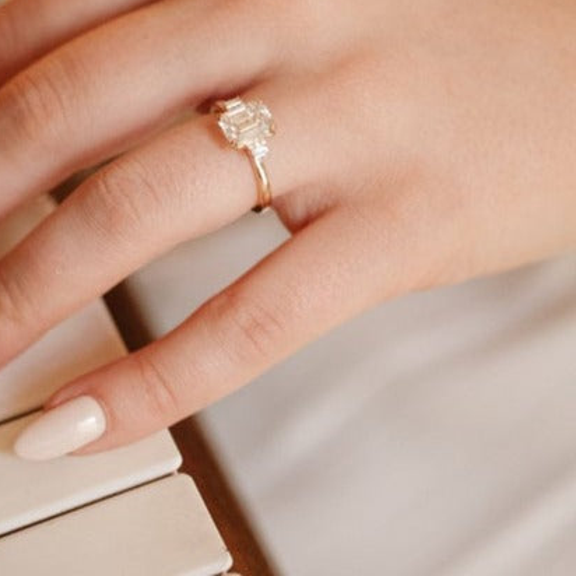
viewer distance to the ring at (249, 137): 313 millimetres.
